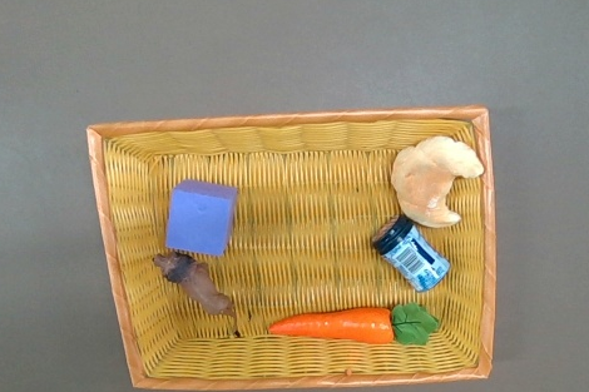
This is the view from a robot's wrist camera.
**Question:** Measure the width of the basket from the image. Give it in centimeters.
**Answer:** 39.6 cm

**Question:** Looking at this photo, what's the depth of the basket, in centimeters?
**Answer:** 53.3 cm

